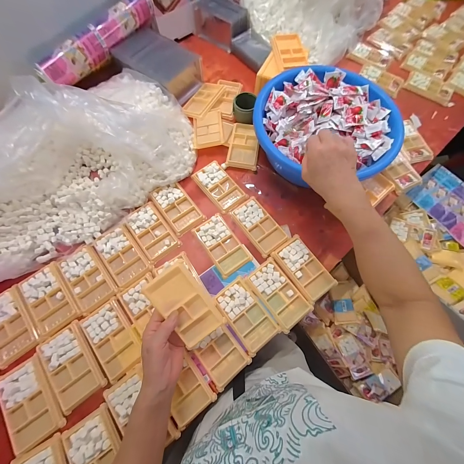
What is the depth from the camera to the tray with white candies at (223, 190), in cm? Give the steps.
Edges: (201, 168), (236, 206)
Physical size parallel to the image plane ≈ 13.2 cm
Apparent size = sqrt((236 - 201)^2 + (206 - 168)^2) = 52 px
Focal length ≈ 220 px
Distance from the camera = focal length * physical size / apparent size = 220 * 13.2 / 52 = 55.8 cm
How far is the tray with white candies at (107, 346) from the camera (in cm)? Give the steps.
Edges: (94, 311), (130, 369)
Physical size parallel to the image plane ≈ 13.5 cm
Apparent size = sqrt((130 - 94)^2 + (369 - 311)^2) = 68 px
Distance from the camera = focal length * physical size / apparent size = 220 * 13.5 / 68 = 43.7 cm
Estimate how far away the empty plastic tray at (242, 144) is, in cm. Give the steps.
Edges: (248, 124), (240, 168)
Physical size parallel to the image plane ≈ 11.9 cm
Apparent size = sqrt((248 - 240)^2 + (168 - 124)^2) = 45 px
Distance from the camera = focal length * physical size / apparent size = 220 * 11.9 / 45 = 58.2 cm
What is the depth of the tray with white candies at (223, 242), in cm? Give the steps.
Edges: (205, 221), (239, 268)
Physical size parallel to the image plane ≈ 13.3 cm
Apparent size = sqrt((239 - 205)^2 + (268 - 221)^2) = 58 px
Distance from the camera = focal length * physical size / apparent size = 220 * 13.3 / 58 = 50.4 cm
